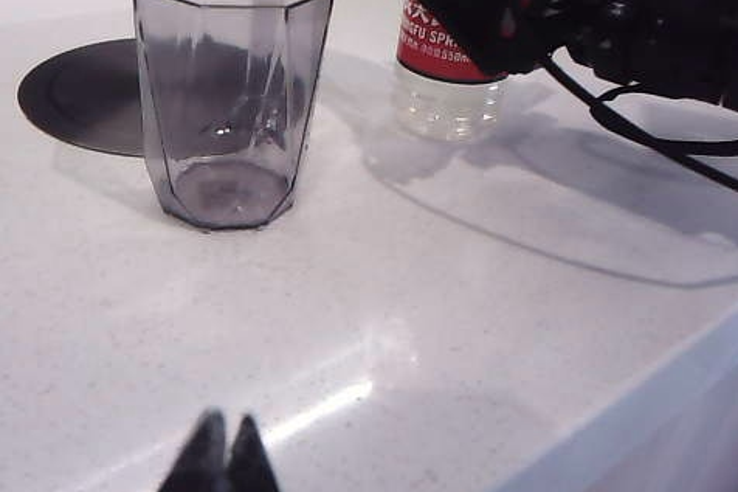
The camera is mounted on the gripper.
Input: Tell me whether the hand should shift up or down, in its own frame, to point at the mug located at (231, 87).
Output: Down.
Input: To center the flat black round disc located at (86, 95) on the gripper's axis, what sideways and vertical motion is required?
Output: 11.6 cm to the left / 8.6 cm down.
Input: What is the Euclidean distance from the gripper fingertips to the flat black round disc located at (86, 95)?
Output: 33.9 cm.
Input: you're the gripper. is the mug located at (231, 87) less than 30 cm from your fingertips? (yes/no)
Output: Yes.
